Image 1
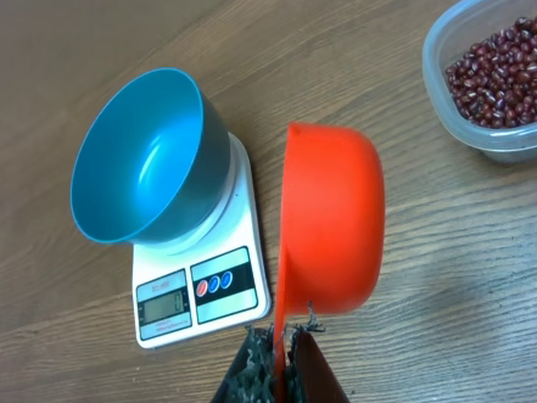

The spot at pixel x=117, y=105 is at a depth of 403 millimeters.
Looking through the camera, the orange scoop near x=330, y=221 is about 94 millimeters away.
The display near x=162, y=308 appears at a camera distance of 387 millimeters.
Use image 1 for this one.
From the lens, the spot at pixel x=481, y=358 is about 245 millimeters away.
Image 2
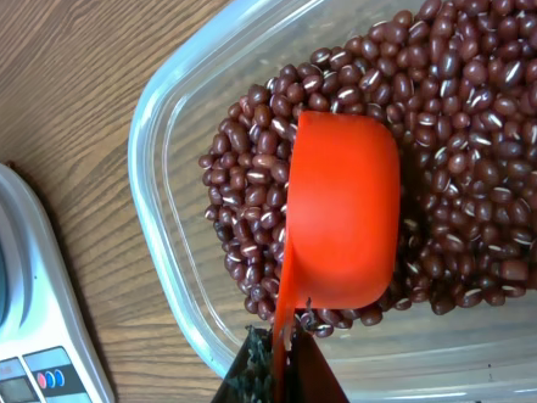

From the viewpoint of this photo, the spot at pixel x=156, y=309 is 260 millimeters away.
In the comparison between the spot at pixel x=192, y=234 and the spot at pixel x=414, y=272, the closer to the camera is the spot at pixel x=414, y=272.
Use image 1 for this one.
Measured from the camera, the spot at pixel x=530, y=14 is 261 millimeters away.
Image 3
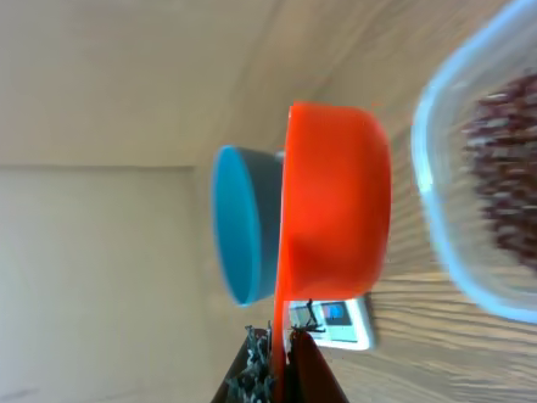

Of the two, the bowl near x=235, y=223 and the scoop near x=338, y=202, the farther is the bowl.
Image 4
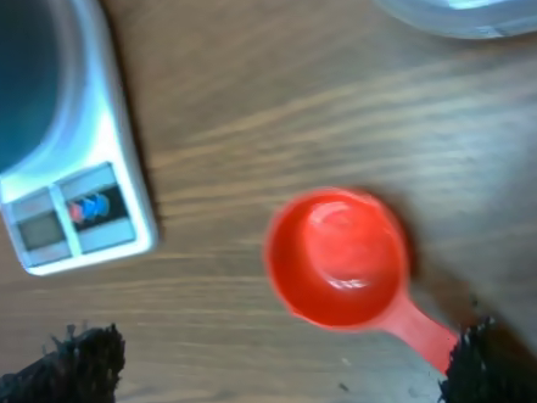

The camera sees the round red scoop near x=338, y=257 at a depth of 185 millimeters.
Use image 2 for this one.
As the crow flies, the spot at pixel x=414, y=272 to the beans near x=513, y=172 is 40 millimeters.
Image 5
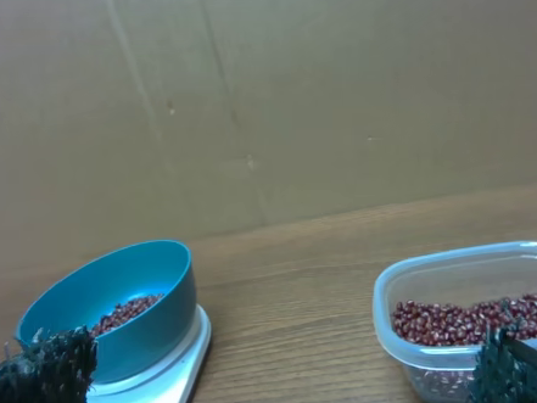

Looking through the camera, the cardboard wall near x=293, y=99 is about 586 millimeters away.
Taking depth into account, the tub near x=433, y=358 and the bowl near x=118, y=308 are 346 millimeters apart.
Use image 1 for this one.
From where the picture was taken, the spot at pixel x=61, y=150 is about 653 millimeters away.
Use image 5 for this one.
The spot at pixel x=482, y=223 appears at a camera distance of 492 millimeters.
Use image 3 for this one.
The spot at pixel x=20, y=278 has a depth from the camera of 1004 millimeters.
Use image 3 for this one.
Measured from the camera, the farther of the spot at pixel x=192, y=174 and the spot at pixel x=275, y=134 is the spot at pixel x=192, y=174.
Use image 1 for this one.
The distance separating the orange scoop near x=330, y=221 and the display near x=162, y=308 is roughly 331 millimeters.
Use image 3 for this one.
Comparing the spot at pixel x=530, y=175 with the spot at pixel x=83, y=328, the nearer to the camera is the spot at pixel x=530, y=175.
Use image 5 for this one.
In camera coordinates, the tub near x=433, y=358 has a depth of 246 millimeters.
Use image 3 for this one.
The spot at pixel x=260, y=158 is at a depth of 369 millimeters.
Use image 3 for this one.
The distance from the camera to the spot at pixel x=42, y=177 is 1051 millimeters.
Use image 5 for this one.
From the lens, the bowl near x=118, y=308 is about 455 millimeters away.
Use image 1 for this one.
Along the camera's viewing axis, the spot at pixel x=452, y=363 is 253 millimeters out.
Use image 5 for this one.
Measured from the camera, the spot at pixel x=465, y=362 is 238 millimeters away.
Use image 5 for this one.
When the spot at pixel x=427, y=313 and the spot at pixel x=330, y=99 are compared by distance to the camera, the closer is the spot at pixel x=427, y=313.
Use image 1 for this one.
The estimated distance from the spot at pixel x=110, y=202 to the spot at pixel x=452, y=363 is 341 millimeters.
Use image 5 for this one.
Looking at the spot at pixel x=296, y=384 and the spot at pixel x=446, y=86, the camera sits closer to the spot at pixel x=296, y=384.
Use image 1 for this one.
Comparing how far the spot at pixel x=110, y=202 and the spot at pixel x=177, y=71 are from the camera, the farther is the spot at pixel x=110, y=202.
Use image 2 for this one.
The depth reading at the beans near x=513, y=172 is 107 millimeters.
